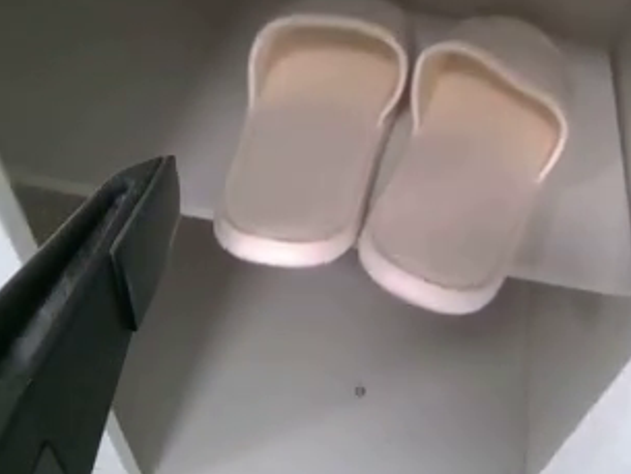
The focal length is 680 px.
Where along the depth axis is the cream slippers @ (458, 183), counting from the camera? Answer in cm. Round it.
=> 34 cm
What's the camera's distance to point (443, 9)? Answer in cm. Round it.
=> 44 cm
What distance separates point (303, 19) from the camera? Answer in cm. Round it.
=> 38 cm
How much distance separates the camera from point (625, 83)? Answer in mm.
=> 383 mm
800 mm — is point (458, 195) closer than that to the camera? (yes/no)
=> yes
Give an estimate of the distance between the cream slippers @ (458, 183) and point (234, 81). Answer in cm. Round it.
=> 16 cm
